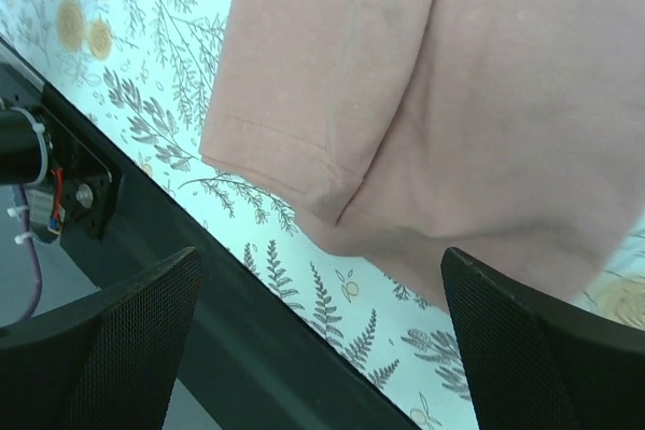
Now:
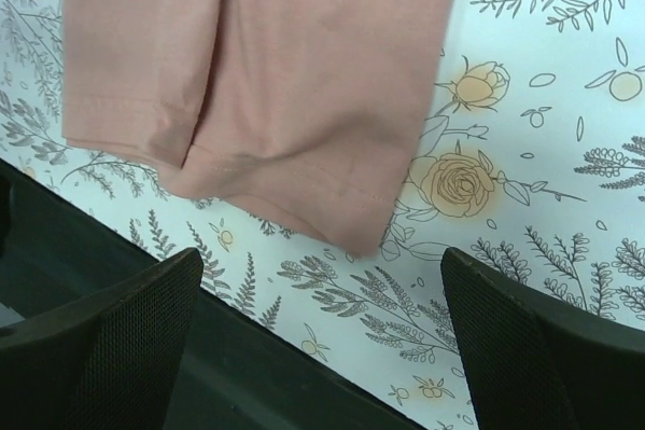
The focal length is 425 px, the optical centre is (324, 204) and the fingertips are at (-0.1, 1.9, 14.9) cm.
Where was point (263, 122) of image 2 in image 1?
[434, 197]
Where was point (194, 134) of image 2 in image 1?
[355, 193]
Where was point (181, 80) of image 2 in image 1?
[357, 139]
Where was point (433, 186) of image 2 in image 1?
[609, 303]
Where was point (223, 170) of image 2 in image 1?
[381, 238]
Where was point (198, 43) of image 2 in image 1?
[384, 106]
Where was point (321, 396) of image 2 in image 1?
out of view
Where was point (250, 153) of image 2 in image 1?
[416, 229]
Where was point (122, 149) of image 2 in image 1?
[259, 178]
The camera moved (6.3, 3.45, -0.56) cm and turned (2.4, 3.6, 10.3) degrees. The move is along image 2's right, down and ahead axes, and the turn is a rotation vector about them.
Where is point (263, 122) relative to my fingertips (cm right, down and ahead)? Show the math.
Same point in image 1: (434, 197)
Lens distortion: small
With the camera's turn undone = (434, 197) rotated by (-2.4, -3.6, -10.3) degrees = (405, 198)
Disparity in x = 405 - 263 = 142 px
Pixels from centre = 405 - 324 = 81 px
Depth = (focal length * move right - pixels from centre * move ahead) / disparity = (425 * 6.3 - 81 * (-0.56)) / 142 = (2677.5 - (-45.36)) / 142 = 2722.86 / 142 = 19.2 cm
Right of the camera = (x - centre x) * depth / focal length = (263 - 324) * 19.2 / 425 = -2.8 cm
Down from the camera = (y - centre y) * depth / focal length = (122 - 204) * 19.2 / 425 = -3.7 cm
From the fingertips = (right, down, depth) - fingertips = (-2.8, -3.7, 19.2) - (-0.1, 1.9, 14.9) = (-2.7, -5.6, 4.3) cm
Would the fingertips close on that exact spot? no
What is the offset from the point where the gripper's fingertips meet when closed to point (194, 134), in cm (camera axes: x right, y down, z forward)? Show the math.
Same point in image 1: (355, 193)
Lens distortion: small
With the camera's turn undone = (355, 193) rotated by (-2.4, -3.6, -10.3) degrees = (328, 208)
Disparity in x = 328 - 194 = 134 px
Pixels from centre = 328 - 324 = 4 px
Depth = (focal length * move right - pixels from centre * move ahead) / disparity = (425 * 6.3 - 4 * (-0.56)) / 134 = (2677.5 - (-2.24)) / 134 = 2679.74 / 134 = 20.0 cm
Right of the camera = (x - centre x) * depth / focal length = (194 - 324) * 20.0 / 425 = -6.1 cm
Down from the camera = (y - centre y) * depth / focal length = (134 - 204) * 20.0 / 425 = -3.3 cm
From the fingertips = (right, down, depth) - fingertips = (-6.1, -3.3, 20.0) - (-0.1, 1.9, 14.9) = (-6.0, -5.2, 5.1) cm
Would the fingertips close on that exact spot? no
